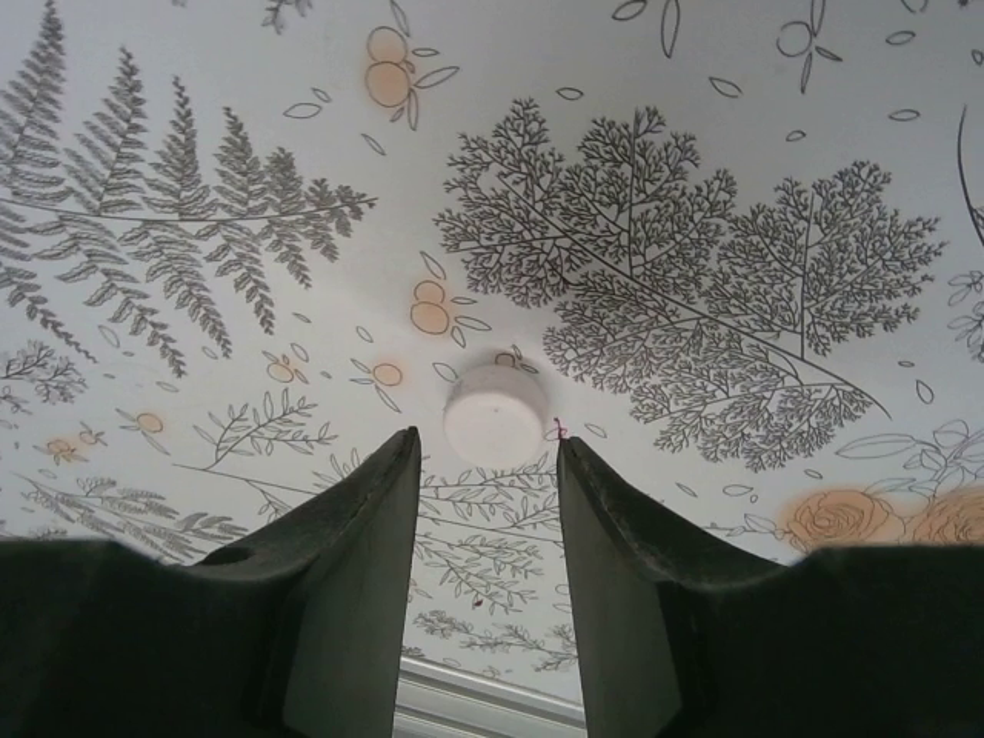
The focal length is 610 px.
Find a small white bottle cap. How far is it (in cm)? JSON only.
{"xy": [497, 406], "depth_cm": 16.9}
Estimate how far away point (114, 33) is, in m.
0.138
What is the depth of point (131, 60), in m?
0.140
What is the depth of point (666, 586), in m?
0.054
